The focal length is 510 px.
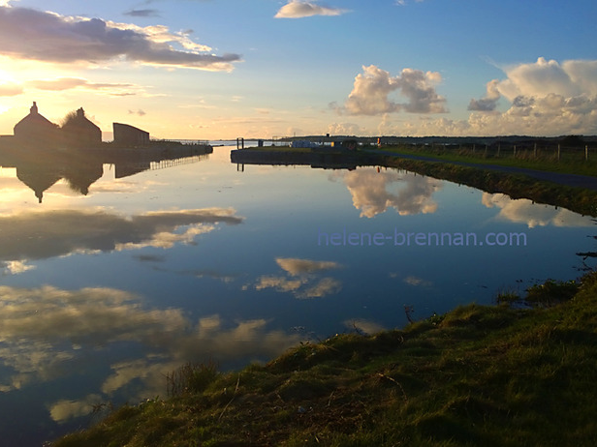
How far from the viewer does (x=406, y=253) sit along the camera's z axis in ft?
47.5

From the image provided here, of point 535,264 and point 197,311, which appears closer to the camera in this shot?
point 197,311

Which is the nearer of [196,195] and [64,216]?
[64,216]

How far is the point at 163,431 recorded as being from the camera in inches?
202

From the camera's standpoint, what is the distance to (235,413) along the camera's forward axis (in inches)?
208

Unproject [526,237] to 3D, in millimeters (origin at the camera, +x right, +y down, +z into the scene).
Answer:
(7316, 451, 16518)

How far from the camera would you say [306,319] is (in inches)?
366

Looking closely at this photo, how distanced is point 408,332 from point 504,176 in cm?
2604

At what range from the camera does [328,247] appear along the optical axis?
50.7 feet

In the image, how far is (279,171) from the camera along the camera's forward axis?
5079 centimetres

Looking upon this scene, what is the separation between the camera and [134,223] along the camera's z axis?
19.3 meters

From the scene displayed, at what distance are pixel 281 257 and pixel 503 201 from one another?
1572cm

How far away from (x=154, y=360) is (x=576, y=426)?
563 cm

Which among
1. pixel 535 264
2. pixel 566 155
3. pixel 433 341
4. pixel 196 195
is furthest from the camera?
pixel 566 155

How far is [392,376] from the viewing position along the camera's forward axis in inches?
225

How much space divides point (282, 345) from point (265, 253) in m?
6.44

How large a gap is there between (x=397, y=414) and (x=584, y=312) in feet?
14.3

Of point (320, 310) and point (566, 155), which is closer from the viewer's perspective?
point (320, 310)

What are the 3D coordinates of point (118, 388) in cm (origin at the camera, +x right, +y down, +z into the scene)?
(-246, 226, 693)

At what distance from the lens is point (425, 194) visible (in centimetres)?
2853

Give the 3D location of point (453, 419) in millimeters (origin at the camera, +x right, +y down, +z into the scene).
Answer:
(1379, 1752, 4586)

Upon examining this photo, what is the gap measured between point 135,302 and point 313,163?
56.7 m

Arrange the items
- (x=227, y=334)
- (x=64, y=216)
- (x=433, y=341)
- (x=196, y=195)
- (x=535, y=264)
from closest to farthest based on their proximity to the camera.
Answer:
(x=433, y=341)
(x=227, y=334)
(x=535, y=264)
(x=64, y=216)
(x=196, y=195)
